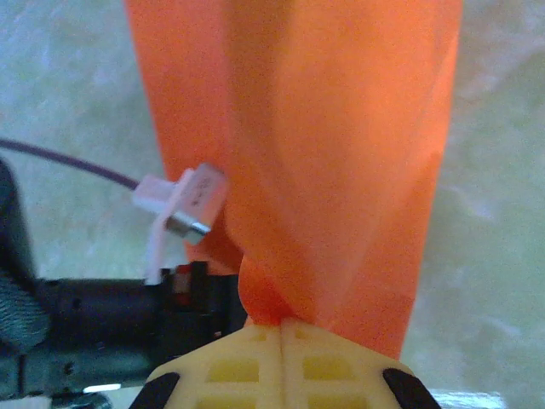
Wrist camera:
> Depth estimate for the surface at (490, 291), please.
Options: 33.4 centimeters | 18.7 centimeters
18.7 centimeters
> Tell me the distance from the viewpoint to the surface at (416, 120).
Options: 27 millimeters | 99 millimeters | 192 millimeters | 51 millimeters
192 millimeters
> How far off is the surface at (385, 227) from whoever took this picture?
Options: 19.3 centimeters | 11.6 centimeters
19.3 centimeters
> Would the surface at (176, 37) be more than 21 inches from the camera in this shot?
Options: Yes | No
No
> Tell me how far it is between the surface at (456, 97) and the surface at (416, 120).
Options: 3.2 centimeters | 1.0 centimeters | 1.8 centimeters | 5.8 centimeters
3.2 centimeters
